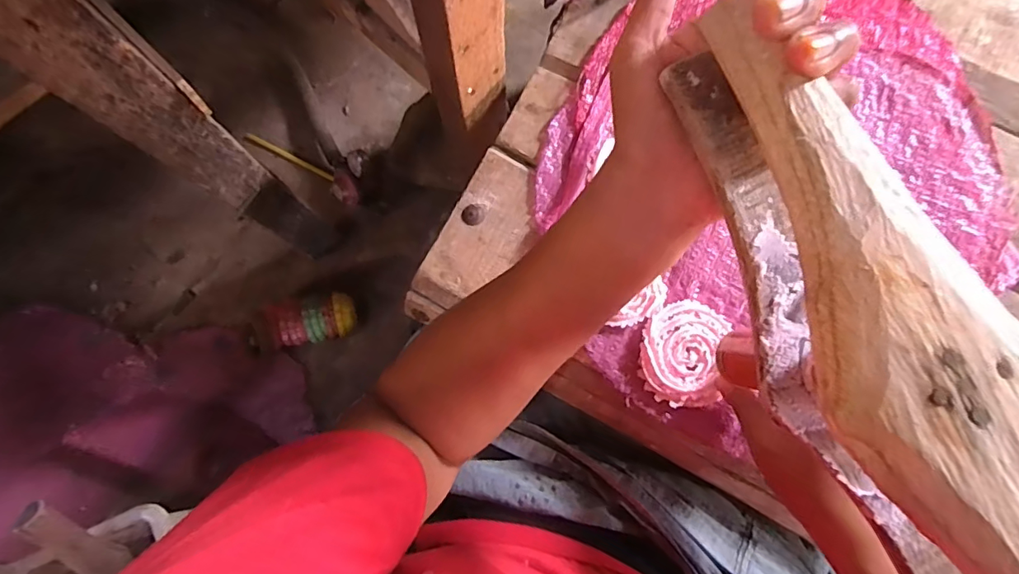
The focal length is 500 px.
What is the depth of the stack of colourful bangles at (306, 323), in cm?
68.8
